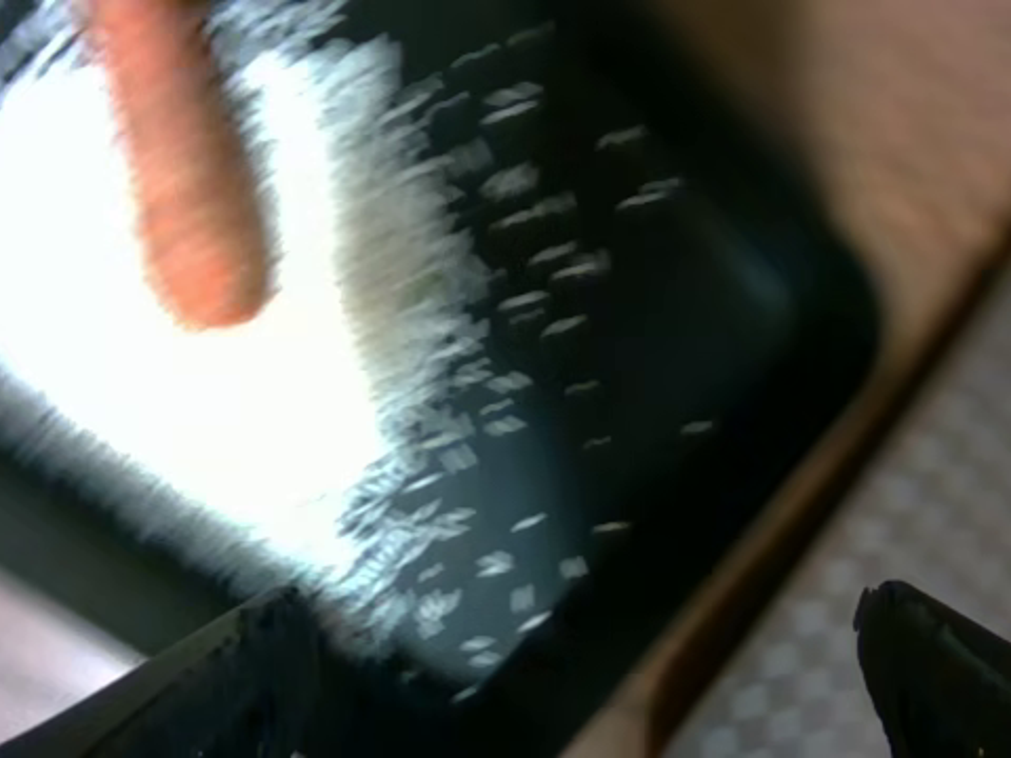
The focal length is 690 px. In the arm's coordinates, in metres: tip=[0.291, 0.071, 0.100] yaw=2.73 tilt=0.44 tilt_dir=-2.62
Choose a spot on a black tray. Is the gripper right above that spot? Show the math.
Black tray: at (729, 340)
Going straight down, the gripper lands at: (479, 455)
Gap right in the image ≈ 0.078 m
Gap up in the image ≈ 0.034 m
Image right, in the arm's axes = (cos(yaw), sin(yaw)) = (cos(2.73), sin(2.73)) = (-0.916, 0.400)
Image up, in the arm's axes = (-sin(yaw), cos(yaw)) = (-0.400, -0.916)
Move = gap right × image right + gap up × image up = 0.078 × (-0.916, 0.400) + 0.034 × (-0.400, -0.916) = (-0.085, 0.000) m
Target = tip + move = (0.291, 0.071) + (-0.085, 0.000) = (0.206, 0.071) m
Length of the move = √((-0.085)² + 0.000²) = 0.085 m
Lined up (within 0.02 m)? 0.085 ≥ 0.02, so no
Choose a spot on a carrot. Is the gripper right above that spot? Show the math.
Carrot: at (201, 224)
Going straight down, the gripper lands at: (479, 455)
Gap right in the image ≈ -0.064 m
Gap up in the image ≈ 0.062 m
Image right, in the arm's axes = (cos(yaw), sin(yaw)) = (cos(2.73), sin(2.73)) = (-0.916, 0.400)
Image up, in the arm's axes = (-sin(yaw), cos(yaw)) = (-0.400, -0.916)
Move = gap right × image right + gap up × image up = -0.064 × (-0.916, 0.400) + 0.062 × (-0.400, -0.916) = (0.034, -0.082) m
Target = tip + move = (0.291, 0.071) + (0.034, -0.082) = (0.325, -0.011) m
Length of the move = √(0.034² + (-0.082)²) = 0.089 m
Lined up (within 0.02 m)? 0.089 ≥ 0.02, so no
